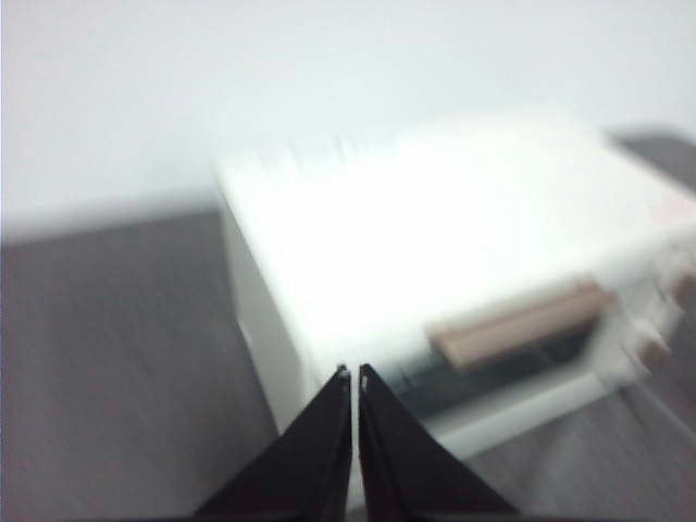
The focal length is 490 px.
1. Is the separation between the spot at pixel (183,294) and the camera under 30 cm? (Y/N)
N
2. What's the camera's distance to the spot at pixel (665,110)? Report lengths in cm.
101.8 cm
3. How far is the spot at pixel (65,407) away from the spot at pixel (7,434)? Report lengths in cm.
5.0 cm
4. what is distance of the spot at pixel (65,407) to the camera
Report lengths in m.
0.466 m
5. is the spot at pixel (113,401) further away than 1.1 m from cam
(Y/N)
N
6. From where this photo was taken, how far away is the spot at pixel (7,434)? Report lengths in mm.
441 mm
